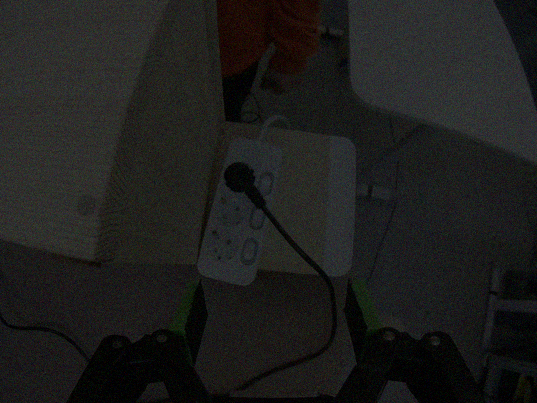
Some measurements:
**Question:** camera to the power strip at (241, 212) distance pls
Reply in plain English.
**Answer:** I'd say 35.3cm.

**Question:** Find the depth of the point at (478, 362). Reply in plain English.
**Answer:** I'd estimate 132.1cm.

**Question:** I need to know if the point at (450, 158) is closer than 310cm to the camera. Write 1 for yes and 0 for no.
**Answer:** 1

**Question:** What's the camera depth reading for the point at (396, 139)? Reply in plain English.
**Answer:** Close to 150.2cm.

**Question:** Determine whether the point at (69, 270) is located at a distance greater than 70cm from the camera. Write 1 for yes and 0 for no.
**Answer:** 0

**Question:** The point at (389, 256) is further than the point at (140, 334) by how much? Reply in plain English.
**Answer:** I'd say 99.3cm.

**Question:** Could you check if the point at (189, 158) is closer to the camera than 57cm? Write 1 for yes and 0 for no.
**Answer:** 1

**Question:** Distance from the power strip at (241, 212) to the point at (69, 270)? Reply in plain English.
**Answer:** approx 30.0cm

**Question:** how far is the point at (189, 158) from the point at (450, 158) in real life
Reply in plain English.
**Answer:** It comes to 170.5cm.

